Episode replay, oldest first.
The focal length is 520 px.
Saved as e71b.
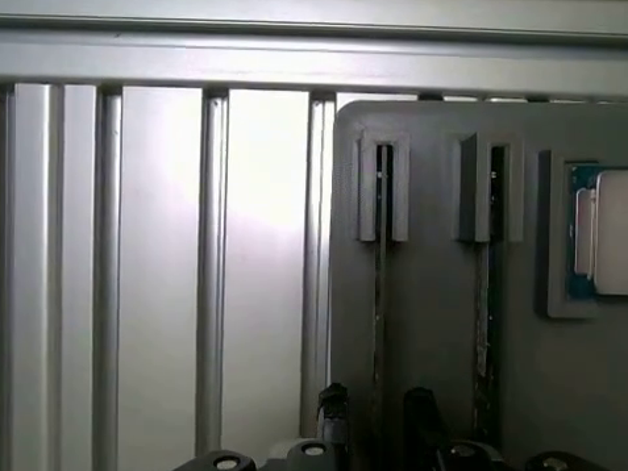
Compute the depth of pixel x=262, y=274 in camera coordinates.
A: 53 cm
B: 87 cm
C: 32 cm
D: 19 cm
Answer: D: 19 cm
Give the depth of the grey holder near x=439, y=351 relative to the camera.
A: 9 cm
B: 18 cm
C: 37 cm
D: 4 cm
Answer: B: 18 cm
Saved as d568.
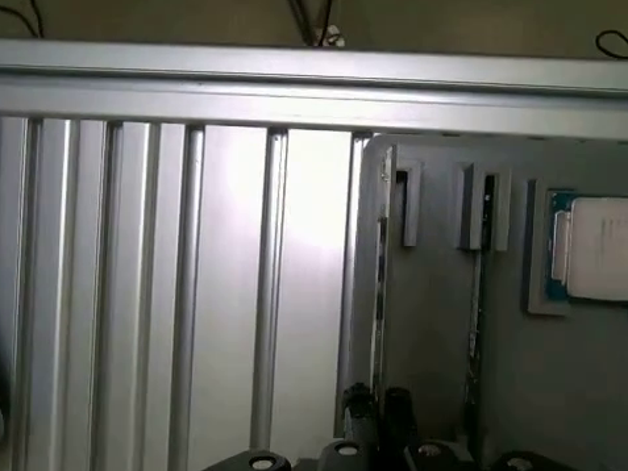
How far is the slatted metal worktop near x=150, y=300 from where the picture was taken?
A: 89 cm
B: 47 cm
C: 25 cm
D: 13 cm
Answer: C: 25 cm
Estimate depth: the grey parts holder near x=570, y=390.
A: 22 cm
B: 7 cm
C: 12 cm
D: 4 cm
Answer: A: 22 cm
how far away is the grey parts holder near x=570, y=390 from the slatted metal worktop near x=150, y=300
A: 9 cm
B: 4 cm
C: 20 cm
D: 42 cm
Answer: C: 20 cm
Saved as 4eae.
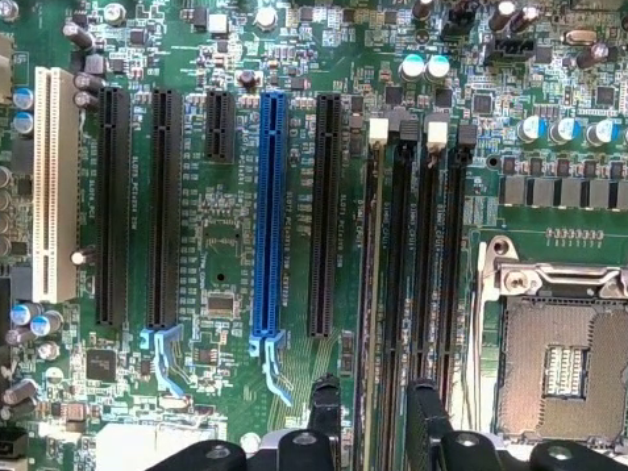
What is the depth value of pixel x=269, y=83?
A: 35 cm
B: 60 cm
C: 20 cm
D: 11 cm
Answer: C: 20 cm
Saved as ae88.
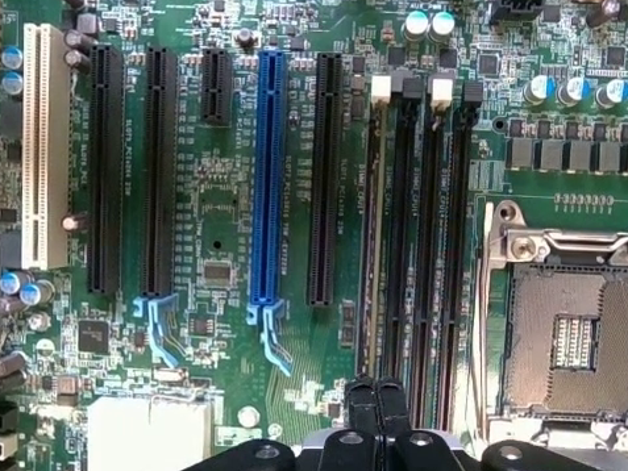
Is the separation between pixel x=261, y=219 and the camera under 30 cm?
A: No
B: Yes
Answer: B: Yes
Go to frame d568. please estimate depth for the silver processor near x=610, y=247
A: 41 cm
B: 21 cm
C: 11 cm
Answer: B: 21 cm
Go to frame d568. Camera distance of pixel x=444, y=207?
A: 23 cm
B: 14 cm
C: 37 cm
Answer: A: 23 cm
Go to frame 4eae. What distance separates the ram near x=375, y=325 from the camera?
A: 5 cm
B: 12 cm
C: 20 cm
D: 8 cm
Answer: C: 20 cm
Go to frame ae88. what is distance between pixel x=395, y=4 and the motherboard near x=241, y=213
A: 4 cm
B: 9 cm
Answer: B: 9 cm
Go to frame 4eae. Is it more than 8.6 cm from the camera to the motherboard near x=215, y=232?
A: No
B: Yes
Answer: B: Yes
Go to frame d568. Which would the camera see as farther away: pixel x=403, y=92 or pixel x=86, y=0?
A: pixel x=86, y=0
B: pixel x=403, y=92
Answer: A: pixel x=86, y=0
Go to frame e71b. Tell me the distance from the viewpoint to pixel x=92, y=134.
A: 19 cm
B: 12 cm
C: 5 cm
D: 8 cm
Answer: A: 19 cm
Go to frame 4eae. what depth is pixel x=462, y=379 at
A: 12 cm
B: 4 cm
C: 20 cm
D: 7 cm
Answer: C: 20 cm
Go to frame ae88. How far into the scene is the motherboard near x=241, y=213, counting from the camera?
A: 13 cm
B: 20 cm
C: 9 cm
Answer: B: 20 cm
